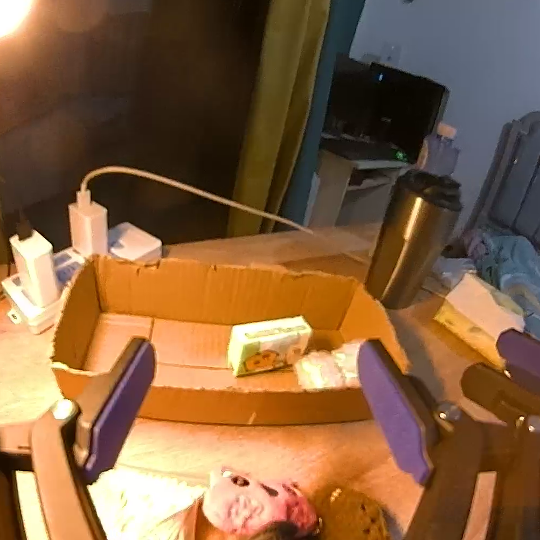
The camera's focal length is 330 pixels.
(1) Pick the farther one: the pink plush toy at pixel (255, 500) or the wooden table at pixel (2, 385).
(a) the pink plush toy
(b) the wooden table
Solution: (b)
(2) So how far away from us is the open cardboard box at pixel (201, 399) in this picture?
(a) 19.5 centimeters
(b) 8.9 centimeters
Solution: (a)
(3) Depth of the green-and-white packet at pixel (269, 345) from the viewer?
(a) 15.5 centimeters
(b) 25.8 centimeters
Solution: (b)
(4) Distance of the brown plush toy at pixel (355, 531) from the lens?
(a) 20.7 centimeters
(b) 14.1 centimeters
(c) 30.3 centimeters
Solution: (b)
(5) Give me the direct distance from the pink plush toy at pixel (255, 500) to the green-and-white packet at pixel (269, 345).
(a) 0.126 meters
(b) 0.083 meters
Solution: (a)
